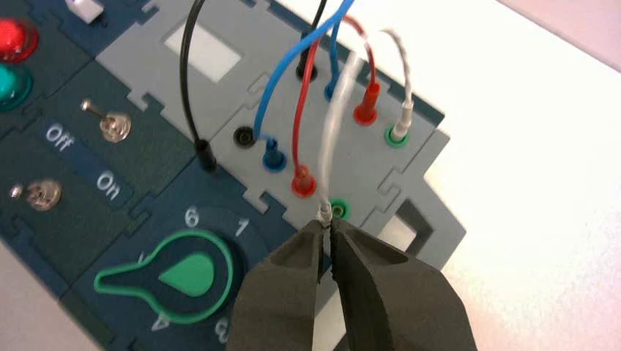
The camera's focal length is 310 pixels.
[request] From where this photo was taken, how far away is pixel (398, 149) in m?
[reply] about 0.182 m
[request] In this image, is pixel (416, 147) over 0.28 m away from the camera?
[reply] no
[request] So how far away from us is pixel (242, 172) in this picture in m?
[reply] about 0.179 m
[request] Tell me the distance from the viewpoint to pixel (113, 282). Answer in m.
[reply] about 0.145 m
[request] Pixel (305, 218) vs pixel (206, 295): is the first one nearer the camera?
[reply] no
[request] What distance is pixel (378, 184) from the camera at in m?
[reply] about 0.177 m
